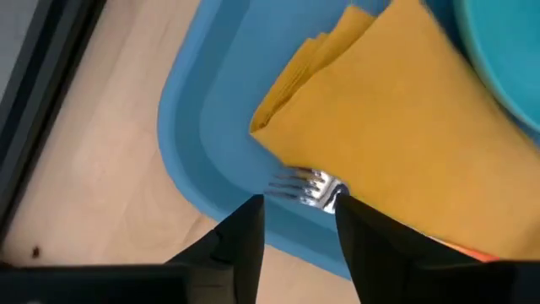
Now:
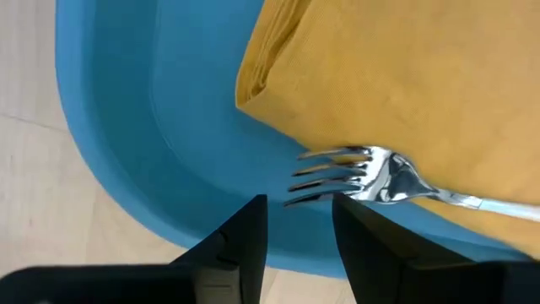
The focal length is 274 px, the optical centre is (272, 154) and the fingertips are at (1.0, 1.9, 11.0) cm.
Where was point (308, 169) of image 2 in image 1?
[283, 177]
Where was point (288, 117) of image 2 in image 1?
[277, 144]
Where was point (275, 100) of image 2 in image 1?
[271, 133]
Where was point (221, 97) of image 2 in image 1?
[241, 125]
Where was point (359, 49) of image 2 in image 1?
[322, 114]
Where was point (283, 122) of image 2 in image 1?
[274, 146]
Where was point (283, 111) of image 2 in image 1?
[275, 140]
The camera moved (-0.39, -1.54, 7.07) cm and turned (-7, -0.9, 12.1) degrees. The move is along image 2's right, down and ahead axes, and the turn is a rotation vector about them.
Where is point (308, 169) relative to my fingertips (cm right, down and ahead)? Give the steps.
Same point in image 1: (283, 177)
Lens distortion: small
Corrected for the turn = (283, 177) rotated by (7, 0.9, -12.1) degrees = (288, 140)
Parallax in y = 140 - 169 = -29 px
Pixels from centre = 140 - 154 = -14 px
Depth = (focal length * move down - pixels from centre * move ahead) / parallax = (274 * (-1.54) - (-14) * 7.07) / (-29) = (-421.96 - (-98.98)) / (-29) = -322.98 / (-29) = 11.1 cm
Right of the camera = (x - centre x) * depth / focal length = (308 - 272) * 11.1 / 274 = 1.5 cm
Down from the camera = (y - centre y) * depth / focal length = (169 - 154) * 11.1 / 274 = 0.6 cm
From the fingertips = (right, down, depth) - fingertips = (1.5, 0.6, 11.1) - (1.0, 1.9, 11.0) = (0.5, -1.3, 0.1) cm
Between the fingers? maybe
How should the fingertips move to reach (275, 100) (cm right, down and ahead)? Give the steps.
Same point in image 1: (271, 133)
Lens distortion: small
Corrected for the turn = (271, 133) rotated by (7, 0.9, -12.1) degrees = (267, 99)
Parallax in x = 267 - 275 = -8 px, too small to triangulate
Depth by eye ~ 9.0 cm
Right of the camera = (x - centre x) * depth / focal length = (275 - 272) * 9.0 / 274 = 0.1 cm
Down from the camera = (y - centre y) * depth / focal length = (100 - 154) * 9.0 / 274 = -1.8 cm
From the fingertips = (right, down, depth) - fingertips = (0.1, -1.8, 9.0) - (1.0, 1.9, 11.0) = (-0.9, -3.7, -2.0) cm
Between the fingers? no
